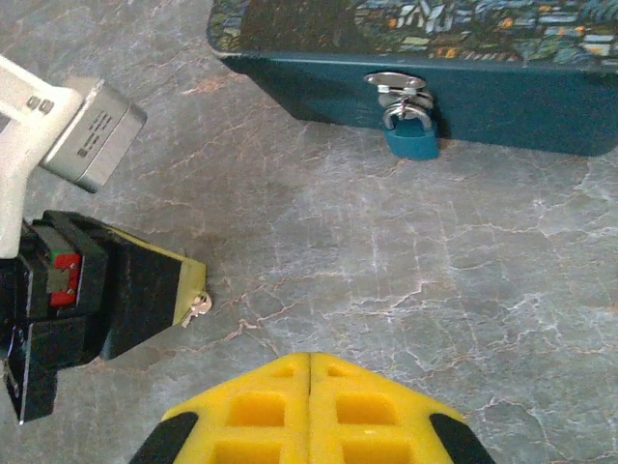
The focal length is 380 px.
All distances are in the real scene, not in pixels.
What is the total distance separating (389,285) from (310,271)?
0.147ft

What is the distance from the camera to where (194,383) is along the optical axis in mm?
231

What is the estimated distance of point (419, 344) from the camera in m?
0.182

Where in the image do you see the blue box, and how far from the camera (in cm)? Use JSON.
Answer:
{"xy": [541, 105], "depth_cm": 13.0}

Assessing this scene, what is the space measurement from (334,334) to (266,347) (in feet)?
0.140

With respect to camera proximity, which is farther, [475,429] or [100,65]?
[100,65]

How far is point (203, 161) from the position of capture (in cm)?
25.2

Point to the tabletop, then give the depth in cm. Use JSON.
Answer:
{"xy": [407, 290], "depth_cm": 18.8}

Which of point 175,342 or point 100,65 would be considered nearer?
point 175,342

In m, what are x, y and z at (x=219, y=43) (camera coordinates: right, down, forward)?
(-0.040, -0.079, 0.160)

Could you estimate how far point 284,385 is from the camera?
0.241ft

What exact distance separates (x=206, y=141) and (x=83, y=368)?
0.187 meters

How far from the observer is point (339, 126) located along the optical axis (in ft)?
0.706

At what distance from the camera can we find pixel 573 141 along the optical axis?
6.01 inches

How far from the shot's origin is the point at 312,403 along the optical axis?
0.067 m

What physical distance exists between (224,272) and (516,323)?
16.0 cm

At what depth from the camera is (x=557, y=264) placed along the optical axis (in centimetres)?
16.4

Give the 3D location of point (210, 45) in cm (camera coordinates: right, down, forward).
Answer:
(-4.5, -7.9, 16.2)

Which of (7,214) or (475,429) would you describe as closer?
(7,214)
